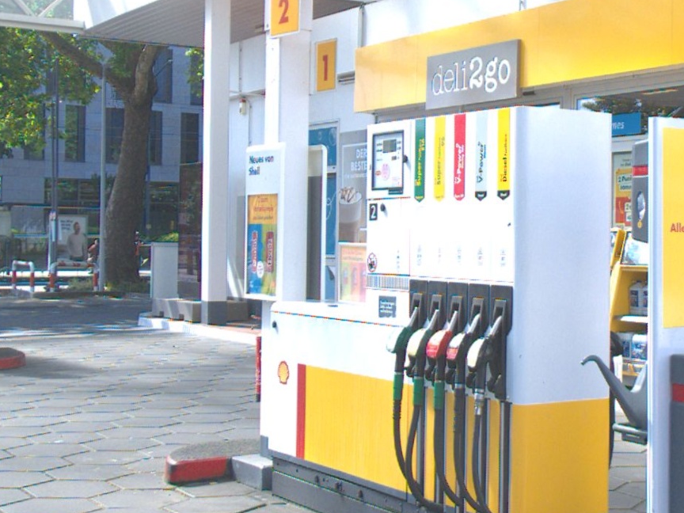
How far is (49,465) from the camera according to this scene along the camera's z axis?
342 inches

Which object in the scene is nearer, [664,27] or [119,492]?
[119,492]

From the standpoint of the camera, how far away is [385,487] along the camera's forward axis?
6.21 metres

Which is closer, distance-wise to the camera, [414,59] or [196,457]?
[196,457]

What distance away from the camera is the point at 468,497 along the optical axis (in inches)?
222

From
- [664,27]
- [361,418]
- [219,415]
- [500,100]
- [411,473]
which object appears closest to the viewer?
[411,473]

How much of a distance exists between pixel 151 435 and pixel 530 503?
4.94 metres

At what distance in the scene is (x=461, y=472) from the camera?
5579 mm

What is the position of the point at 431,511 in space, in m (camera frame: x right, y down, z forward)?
(0.43, 1.14, 6.04)

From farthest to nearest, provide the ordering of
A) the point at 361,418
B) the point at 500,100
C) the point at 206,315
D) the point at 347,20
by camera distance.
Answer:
1. the point at 206,315
2. the point at 347,20
3. the point at 500,100
4. the point at 361,418

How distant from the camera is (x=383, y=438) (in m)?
6.23

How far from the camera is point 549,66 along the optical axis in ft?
43.2

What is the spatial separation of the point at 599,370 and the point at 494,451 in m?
0.56

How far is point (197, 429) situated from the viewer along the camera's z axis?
9.90 meters

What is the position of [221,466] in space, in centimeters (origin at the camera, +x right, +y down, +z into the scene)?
(-71, 119, 776)

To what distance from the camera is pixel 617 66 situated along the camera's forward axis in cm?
1225

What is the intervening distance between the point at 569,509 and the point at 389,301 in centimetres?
139

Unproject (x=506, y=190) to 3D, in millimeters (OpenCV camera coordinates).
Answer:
(691, -265, 5356)

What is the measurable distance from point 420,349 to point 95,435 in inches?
176

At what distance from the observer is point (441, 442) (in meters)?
5.64

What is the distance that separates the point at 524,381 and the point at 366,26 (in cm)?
1190

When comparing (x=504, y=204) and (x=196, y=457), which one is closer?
(x=504, y=204)

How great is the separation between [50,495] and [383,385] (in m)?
2.46
